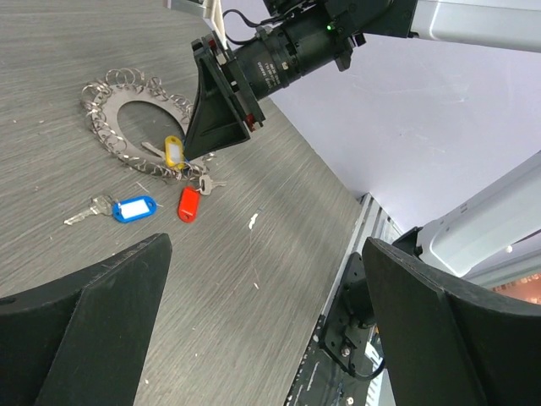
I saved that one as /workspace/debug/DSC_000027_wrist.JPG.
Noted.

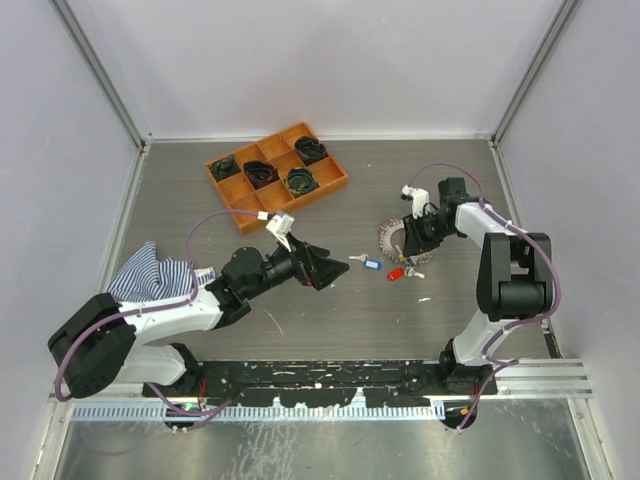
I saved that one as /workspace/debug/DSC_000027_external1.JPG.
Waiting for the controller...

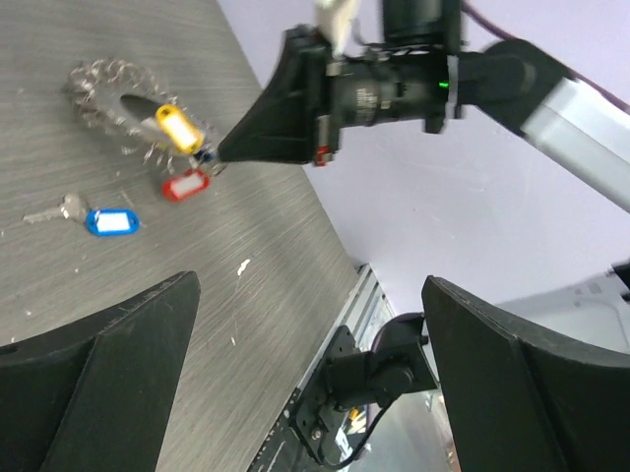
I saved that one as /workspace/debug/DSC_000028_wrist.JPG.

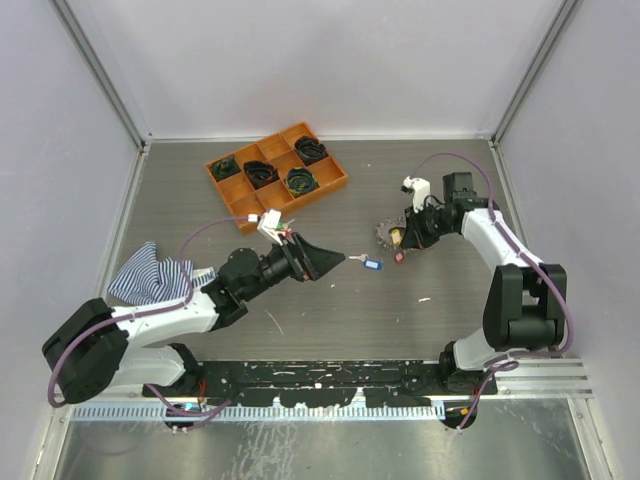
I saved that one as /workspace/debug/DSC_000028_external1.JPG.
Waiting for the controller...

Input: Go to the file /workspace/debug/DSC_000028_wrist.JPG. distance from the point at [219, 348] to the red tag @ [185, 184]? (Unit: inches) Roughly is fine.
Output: 6 in
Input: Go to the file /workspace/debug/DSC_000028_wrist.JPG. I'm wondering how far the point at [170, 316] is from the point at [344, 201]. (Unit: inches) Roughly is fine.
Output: 25 in
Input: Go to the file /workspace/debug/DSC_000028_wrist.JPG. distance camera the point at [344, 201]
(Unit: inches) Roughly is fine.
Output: 29 in
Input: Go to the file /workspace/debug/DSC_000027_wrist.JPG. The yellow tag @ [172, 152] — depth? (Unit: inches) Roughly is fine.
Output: 16 in
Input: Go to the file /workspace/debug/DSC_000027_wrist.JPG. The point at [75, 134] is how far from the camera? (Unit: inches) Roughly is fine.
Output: 13 in
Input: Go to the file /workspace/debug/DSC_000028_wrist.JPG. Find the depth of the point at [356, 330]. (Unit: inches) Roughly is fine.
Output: 25 in
